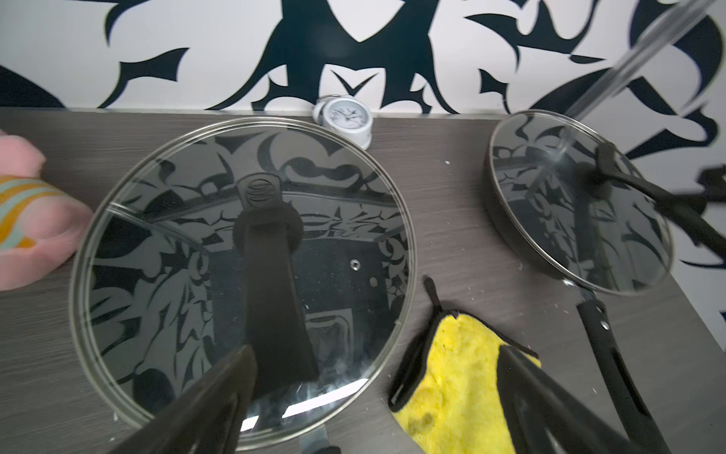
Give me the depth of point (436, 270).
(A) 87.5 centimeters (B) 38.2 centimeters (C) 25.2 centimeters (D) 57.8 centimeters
(B)
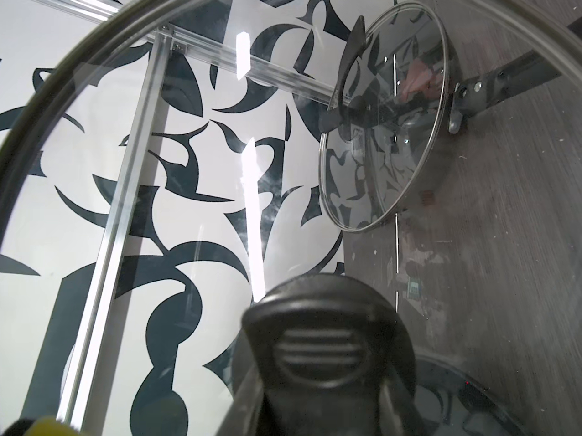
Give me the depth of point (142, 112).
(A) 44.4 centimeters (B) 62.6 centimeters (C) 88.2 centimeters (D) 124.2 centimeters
(B)
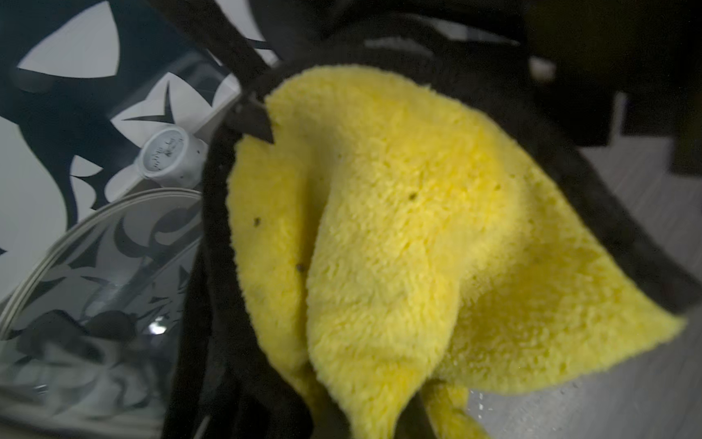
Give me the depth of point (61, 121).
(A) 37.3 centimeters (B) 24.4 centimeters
(A)
